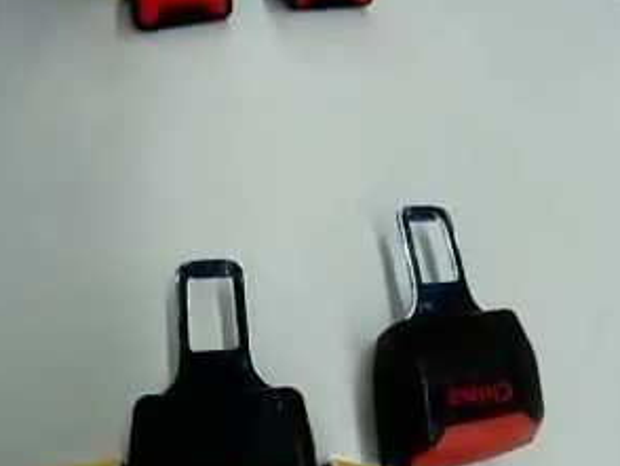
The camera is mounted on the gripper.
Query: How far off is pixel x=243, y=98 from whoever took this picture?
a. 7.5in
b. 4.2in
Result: a
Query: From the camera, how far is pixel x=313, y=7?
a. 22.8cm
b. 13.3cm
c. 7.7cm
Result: a
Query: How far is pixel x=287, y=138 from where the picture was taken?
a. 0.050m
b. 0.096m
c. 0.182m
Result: c
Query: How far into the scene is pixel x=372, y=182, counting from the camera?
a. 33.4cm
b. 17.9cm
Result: b
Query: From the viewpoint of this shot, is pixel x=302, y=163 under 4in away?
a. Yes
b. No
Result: b
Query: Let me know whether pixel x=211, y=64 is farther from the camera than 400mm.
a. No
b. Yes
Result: a
